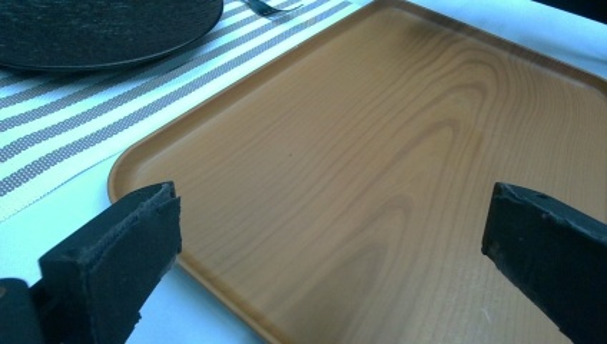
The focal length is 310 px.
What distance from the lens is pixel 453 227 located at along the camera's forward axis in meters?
0.184

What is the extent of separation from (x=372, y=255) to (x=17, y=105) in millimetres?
247

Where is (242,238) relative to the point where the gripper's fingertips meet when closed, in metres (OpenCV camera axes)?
(-0.042, 0.028, 0.051)

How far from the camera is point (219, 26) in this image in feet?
1.001

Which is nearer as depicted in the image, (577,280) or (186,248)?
(577,280)

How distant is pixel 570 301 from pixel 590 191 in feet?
0.701

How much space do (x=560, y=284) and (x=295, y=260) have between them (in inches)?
4.44

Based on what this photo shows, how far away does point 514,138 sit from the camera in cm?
24.5

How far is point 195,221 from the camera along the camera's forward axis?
0.546ft

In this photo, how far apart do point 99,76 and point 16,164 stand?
89mm

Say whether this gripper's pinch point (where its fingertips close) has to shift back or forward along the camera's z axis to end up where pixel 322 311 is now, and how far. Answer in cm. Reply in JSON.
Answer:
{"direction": "forward", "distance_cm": 3.2}

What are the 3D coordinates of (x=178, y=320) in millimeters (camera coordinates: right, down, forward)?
(-56, 66, 137)

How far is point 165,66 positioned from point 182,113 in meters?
0.077

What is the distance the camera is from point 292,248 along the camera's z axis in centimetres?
16.4

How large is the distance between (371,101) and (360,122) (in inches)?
1.20

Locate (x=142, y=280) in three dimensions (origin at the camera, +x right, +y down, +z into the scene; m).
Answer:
(-0.036, 0.024, 0.069)

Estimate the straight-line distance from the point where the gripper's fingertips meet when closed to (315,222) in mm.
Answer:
65

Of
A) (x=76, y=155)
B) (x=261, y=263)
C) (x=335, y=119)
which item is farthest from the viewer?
(x=335, y=119)

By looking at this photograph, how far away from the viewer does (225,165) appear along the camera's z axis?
0.193 meters

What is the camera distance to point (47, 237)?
15.4 centimetres

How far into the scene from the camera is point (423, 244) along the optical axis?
0.572ft

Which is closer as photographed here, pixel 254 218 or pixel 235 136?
pixel 254 218

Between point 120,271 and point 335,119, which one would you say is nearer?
point 120,271

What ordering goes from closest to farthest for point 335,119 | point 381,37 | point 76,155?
1. point 76,155
2. point 335,119
3. point 381,37

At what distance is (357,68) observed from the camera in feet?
0.918

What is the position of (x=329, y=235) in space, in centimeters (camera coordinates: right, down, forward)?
(1.4, 3.5, 17.1)

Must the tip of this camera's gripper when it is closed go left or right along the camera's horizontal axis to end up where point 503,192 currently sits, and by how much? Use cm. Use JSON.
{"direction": "right", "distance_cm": 4.1}
